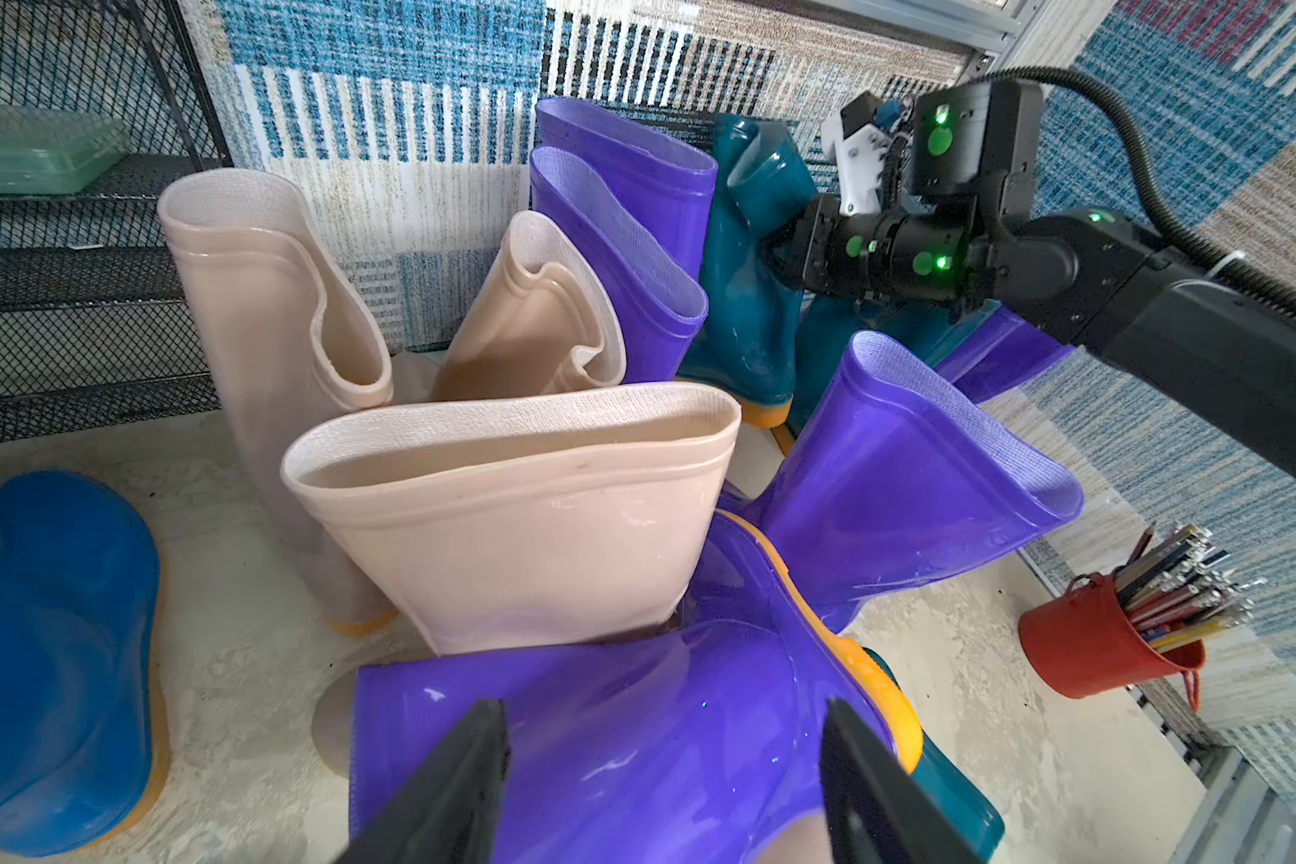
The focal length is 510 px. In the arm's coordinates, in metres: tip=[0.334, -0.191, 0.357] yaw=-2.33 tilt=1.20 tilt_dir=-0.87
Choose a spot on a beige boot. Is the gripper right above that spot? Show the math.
Beige boot: pixel (522, 516)
Going straight down, the gripper lands at: (579, 808)
Error right in the image ~ -0.037 m
Error up in the image ~ 0.082 m
Image right, in the arm's axes = (cos(yaw), sin(yaw)) = (cos(-2.33), sin(-2.33)) = (-0.688, -0.725)
Image up, in the arm's axes = (-sin(yaw), cos(yaw)) = (0.725, -0.688)
Move = error right * image right + error up * image up = -0.037 * (-0.688, -0.725) + 0.082 * (0.725, -0.688) = (0.085, -0.030) m
Target = tip + move = (0.334, -0.191) + (0.085, -0.030) = (0.419, -0.221) m
Length of the move = sqrt(0.085**2 + (-0.030)**2) = 0.090 m
Lined up (within 0.02 m)? 0.090 >= 0.02, so no
